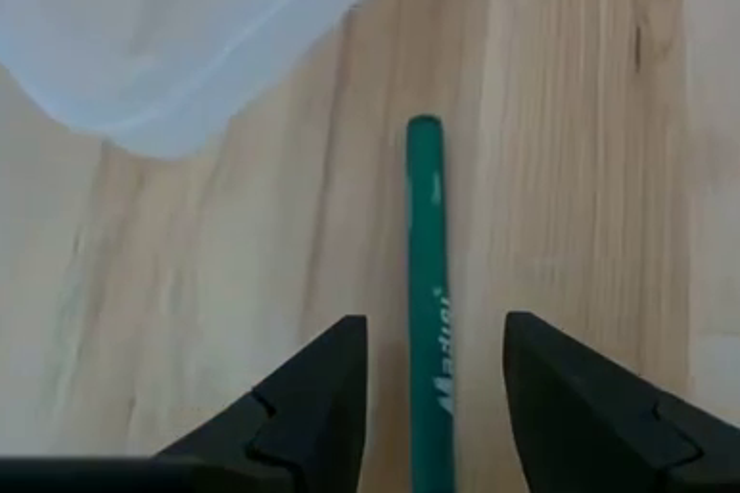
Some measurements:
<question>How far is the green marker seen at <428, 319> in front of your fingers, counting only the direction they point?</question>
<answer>1.5 cm.</answer>
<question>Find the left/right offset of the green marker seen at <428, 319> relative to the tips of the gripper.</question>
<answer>0.1 cm to the left.</answer>
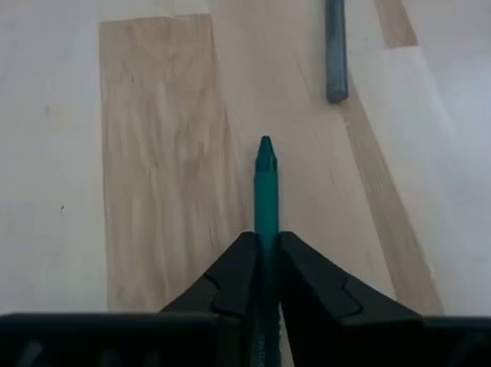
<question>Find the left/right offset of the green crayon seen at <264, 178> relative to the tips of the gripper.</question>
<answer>0.3 cm to the left.</answer>
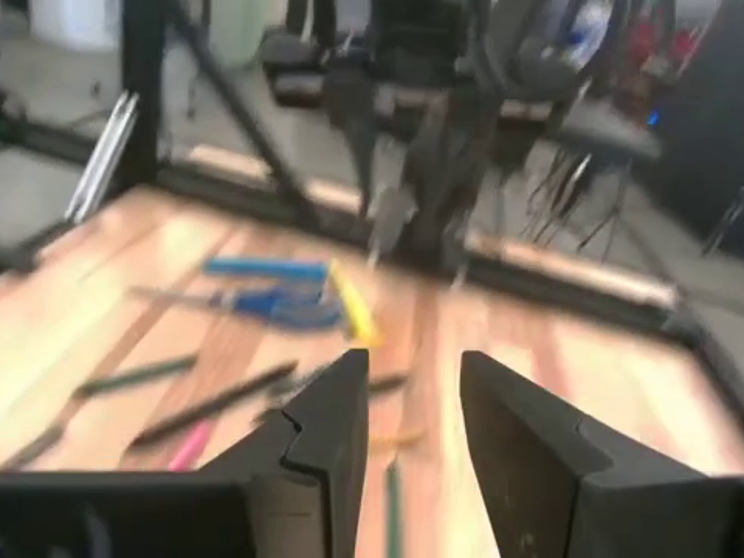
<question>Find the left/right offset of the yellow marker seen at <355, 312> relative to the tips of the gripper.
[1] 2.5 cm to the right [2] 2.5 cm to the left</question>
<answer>[2] 2.5 cm to the left</answer>
